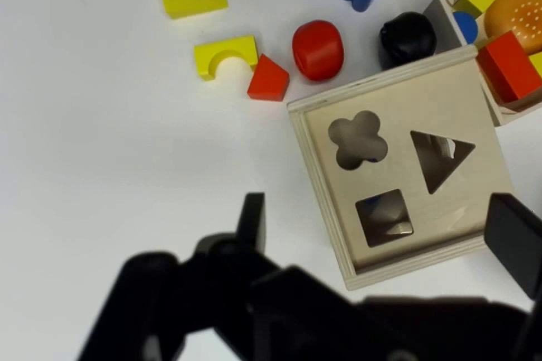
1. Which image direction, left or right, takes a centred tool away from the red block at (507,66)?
left
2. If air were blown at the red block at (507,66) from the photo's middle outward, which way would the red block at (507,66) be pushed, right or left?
right
